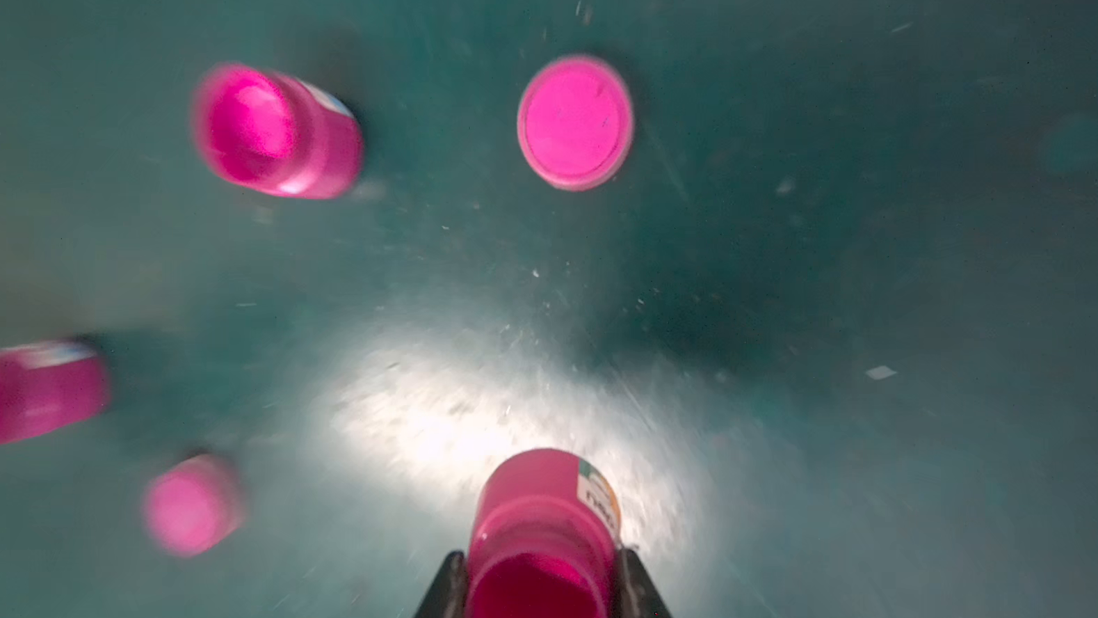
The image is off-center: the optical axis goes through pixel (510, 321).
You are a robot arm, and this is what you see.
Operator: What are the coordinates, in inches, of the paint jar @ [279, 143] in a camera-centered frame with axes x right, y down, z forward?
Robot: -3.0, -1.9, 5.6
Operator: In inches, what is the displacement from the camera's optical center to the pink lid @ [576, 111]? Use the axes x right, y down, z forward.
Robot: 0.5, -2.1, 5.4
